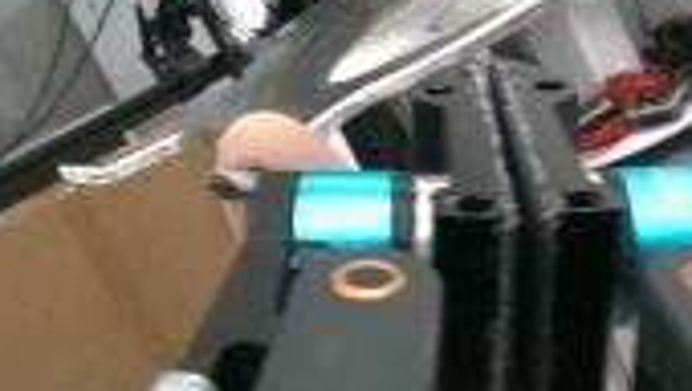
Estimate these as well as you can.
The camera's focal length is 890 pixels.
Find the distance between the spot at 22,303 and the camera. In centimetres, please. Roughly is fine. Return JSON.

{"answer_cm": 188}

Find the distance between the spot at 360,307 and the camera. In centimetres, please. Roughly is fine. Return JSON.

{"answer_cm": 7}

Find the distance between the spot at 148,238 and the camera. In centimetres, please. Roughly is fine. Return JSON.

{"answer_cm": 204}

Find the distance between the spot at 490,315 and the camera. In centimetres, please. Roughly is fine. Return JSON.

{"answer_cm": 9}

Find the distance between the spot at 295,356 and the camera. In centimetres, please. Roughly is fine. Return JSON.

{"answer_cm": 6}

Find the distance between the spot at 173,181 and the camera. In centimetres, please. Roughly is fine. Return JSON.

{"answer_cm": 210}

